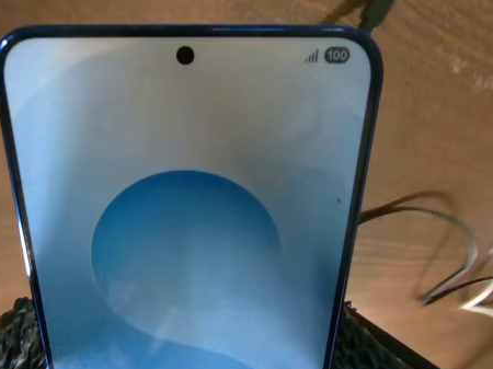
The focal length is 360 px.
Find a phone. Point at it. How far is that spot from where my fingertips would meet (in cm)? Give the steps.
Where the fingertips would meet: at (191, 323), depth ≈ 9.5 cm
Phone: at (188, 129), depth ≈ 7.2 cm
Forward = object depth − fingertip depth = 7.2 − 9.5 = -2.3 cm
Right of the fingertips ≈ 0.0 cm
Down from the fingertips ≈ -4.7 cm
Distance = √(forward² + right² + down²) = √((-2.3)² + 0.0² + (-4.7)²) = 5.2 cm
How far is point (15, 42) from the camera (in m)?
0.069
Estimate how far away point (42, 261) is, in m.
0.082
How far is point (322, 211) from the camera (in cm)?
7.6
